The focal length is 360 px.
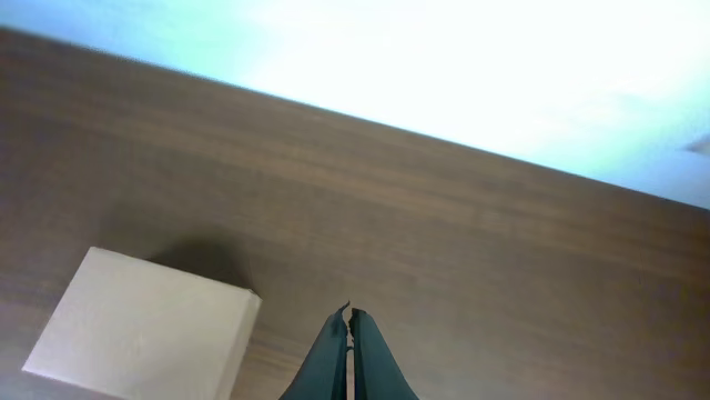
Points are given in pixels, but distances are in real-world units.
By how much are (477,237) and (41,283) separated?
0.635m

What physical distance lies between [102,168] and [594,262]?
798mm

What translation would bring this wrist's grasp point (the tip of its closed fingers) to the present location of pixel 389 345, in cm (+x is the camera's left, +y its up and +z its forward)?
(-5.4, -16.9, 40.7)

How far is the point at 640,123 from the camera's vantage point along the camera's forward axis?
1.631 ft

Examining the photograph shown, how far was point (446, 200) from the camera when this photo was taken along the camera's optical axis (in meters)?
0.596

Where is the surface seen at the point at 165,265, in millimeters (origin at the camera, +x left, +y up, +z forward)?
(266, -95, 513)

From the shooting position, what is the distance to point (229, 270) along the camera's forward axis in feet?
1.703

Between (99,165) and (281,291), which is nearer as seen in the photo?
(281,291)

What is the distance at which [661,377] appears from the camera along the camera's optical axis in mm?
520

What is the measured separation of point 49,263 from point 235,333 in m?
0.319

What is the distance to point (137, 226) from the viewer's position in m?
0.530

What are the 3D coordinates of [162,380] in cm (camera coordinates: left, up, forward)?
(19.5, -18.8, 36.8)

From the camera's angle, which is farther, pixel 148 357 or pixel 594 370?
pixel 594 370

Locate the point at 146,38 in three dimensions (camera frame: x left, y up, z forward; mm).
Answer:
(341, 267, 595)

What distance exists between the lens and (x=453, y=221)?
0.583 metres

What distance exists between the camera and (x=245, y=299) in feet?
1.335

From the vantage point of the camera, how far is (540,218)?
23.63 inches

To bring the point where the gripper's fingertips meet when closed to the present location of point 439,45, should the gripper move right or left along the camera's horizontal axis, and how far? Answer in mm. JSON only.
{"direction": "right", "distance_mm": 114}

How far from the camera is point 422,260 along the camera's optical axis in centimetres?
55.3

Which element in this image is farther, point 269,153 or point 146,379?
point 269,153

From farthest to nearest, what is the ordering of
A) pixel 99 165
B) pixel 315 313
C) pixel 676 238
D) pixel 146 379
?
pixel 676 238
pixel 99 165
pixel 315 313
pixel 146 379

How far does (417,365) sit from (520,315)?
0.176 m

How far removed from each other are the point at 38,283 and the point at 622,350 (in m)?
0.839

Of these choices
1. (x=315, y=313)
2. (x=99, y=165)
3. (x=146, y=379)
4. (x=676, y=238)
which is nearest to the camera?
(x=146, y=379)

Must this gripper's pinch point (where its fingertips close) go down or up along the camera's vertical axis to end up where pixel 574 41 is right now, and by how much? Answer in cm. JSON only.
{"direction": "up", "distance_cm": 21.6}

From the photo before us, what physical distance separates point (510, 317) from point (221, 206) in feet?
1.536

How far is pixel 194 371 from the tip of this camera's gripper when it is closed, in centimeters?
35.5
